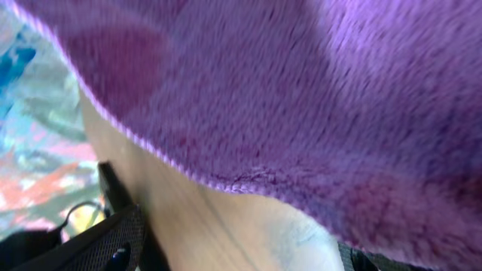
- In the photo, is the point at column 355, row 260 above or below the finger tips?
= below
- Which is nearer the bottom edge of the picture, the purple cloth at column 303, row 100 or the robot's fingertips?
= the robot's fingertips
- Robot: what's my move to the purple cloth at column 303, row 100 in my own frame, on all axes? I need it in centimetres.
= 2.5 right, 4.4 up, 1.8 forward
